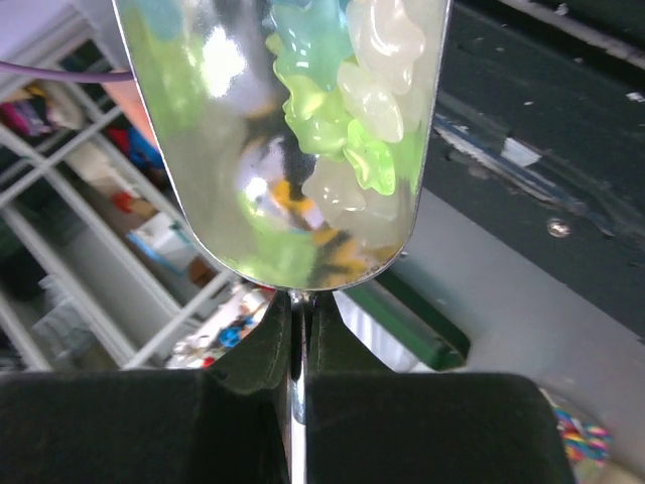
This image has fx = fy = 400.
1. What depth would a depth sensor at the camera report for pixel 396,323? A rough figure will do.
Somewhere near 57cm.
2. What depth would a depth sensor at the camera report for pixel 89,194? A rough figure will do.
Somewhere near 238cm.
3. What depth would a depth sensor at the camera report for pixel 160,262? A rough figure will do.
Somewhere near 217cm.
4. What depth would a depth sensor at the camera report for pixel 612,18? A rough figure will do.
Somewhere near 12cm.
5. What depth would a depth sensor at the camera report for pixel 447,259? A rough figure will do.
Somewhere near 32cm.
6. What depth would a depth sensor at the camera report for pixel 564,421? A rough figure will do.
Somewhere near 34cm.
